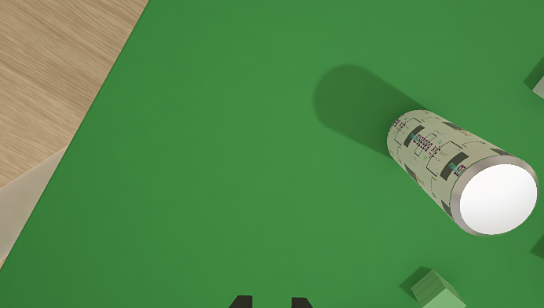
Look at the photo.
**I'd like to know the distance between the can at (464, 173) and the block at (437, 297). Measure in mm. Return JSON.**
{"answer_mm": 198}

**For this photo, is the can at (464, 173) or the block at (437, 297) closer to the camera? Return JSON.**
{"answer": "can"}

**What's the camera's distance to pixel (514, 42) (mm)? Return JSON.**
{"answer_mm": 340}

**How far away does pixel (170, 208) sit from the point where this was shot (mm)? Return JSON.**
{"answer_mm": 380}

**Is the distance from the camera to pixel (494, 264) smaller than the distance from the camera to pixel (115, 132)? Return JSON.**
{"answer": false}

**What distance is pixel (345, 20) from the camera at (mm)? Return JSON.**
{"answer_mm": 331}

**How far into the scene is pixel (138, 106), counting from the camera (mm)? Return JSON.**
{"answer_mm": 348}

